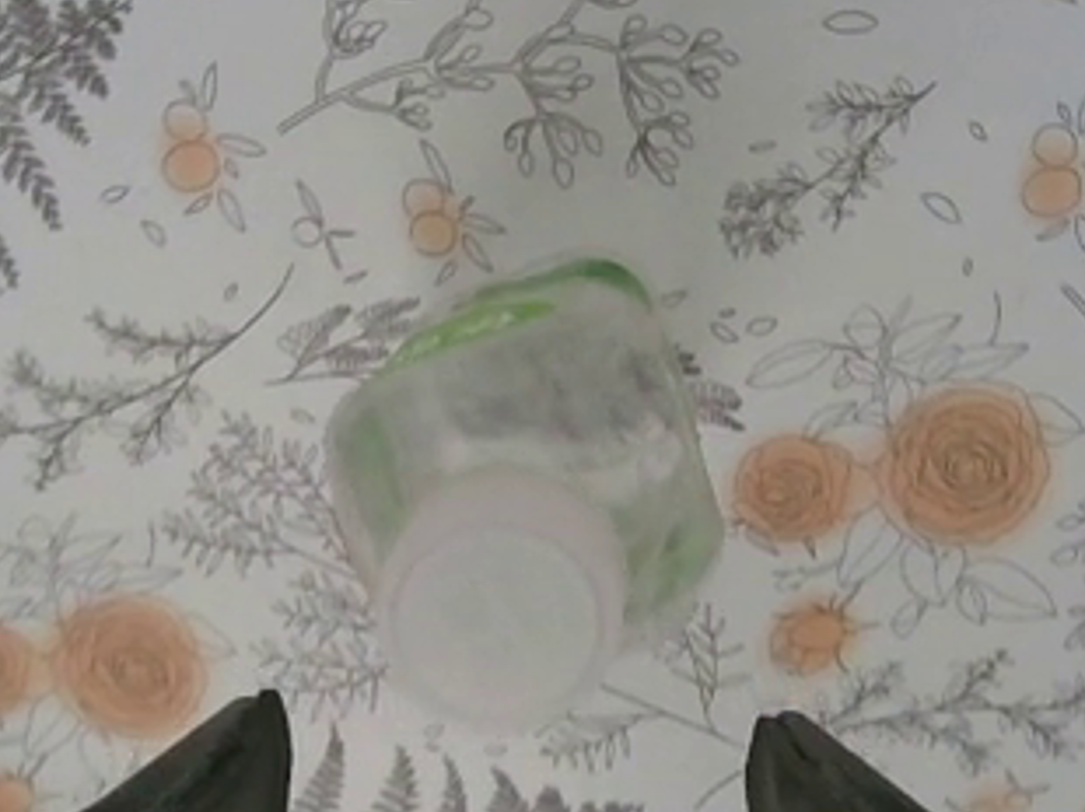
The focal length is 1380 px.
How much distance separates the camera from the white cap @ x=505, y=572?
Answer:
173 mm.
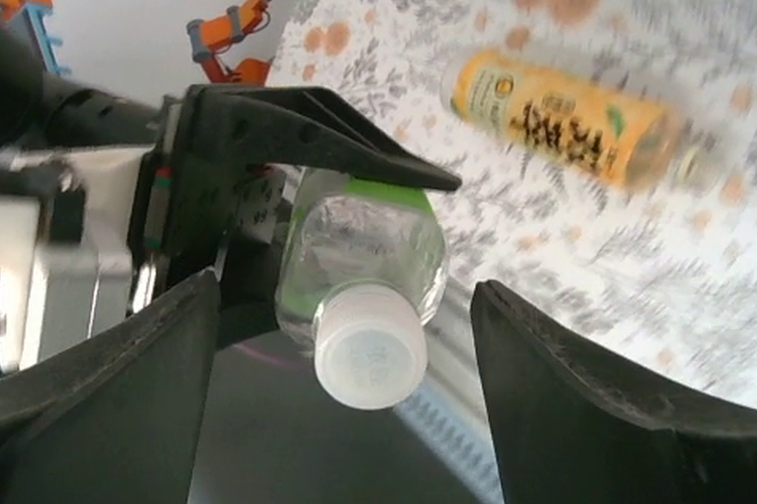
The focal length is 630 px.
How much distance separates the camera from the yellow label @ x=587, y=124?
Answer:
409 mm.
